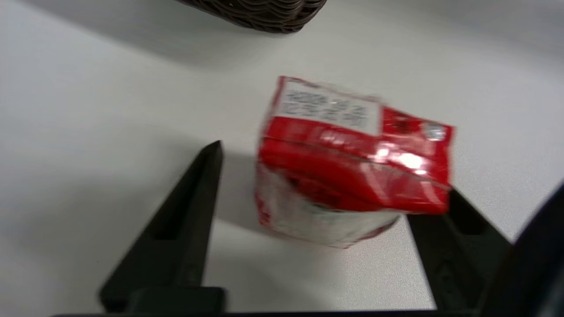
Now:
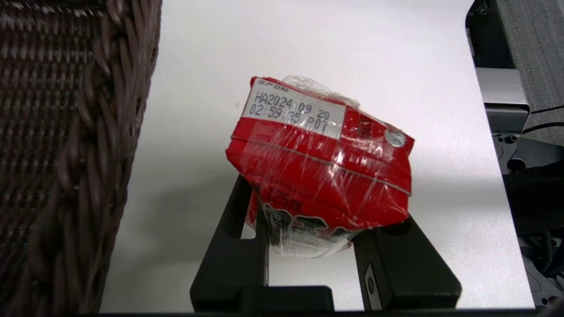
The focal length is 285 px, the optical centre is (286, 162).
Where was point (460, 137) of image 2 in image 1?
out of view
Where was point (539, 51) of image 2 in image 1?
out of view
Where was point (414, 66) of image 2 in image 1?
out of view
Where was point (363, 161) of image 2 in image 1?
moved
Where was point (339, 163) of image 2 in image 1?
moved
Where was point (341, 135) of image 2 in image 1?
moved
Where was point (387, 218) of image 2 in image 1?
on the gripper
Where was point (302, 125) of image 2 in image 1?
moved
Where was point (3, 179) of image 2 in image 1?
out of view
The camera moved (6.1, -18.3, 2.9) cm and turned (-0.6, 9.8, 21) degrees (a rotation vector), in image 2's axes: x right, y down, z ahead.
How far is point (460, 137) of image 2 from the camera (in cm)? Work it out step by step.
In image 1: out of view, so can't triangulate
Estimated depth ≈ 21.3 cm
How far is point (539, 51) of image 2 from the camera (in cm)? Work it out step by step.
In image 1: out of view, so can't triangulate
Estimated depth ≈ 113.6 cm
